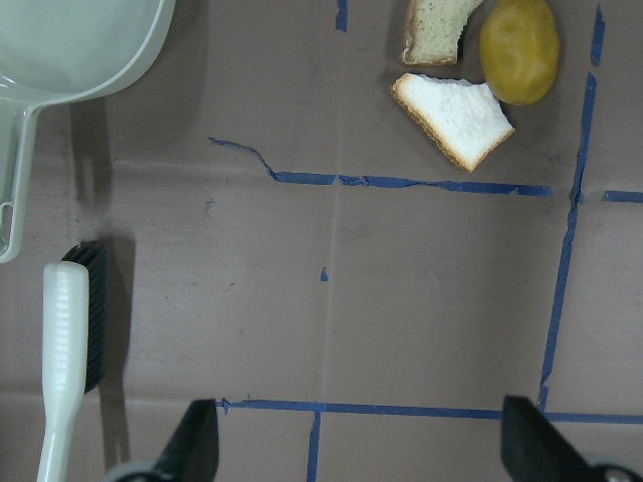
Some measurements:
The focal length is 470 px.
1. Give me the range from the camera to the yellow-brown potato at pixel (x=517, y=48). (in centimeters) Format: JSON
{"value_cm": 39}
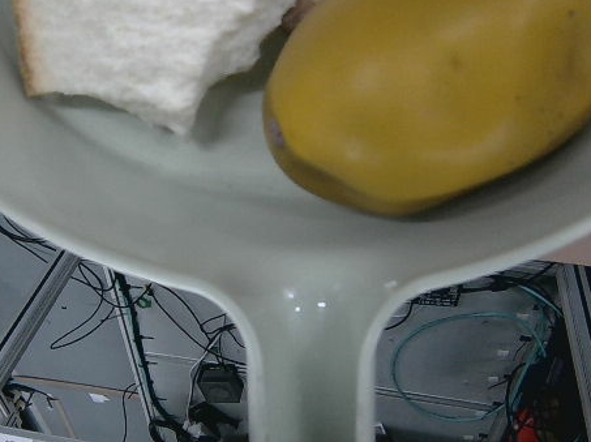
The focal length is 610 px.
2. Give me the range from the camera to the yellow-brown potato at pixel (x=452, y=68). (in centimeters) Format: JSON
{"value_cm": 13}
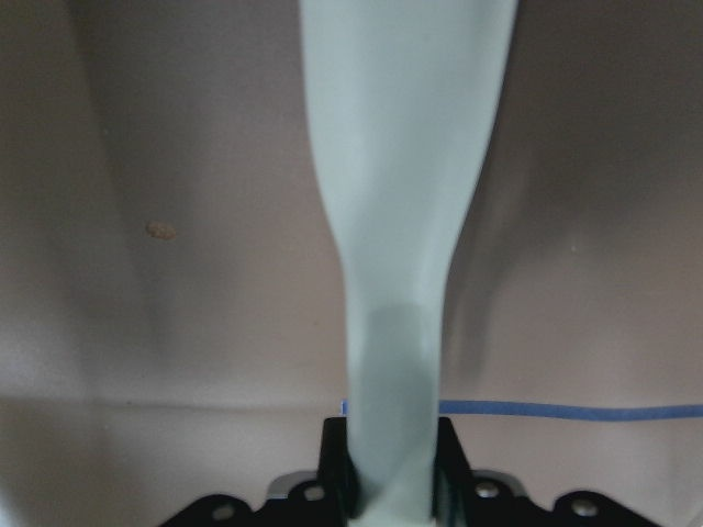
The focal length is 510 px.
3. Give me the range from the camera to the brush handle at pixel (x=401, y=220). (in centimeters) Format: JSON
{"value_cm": 13}
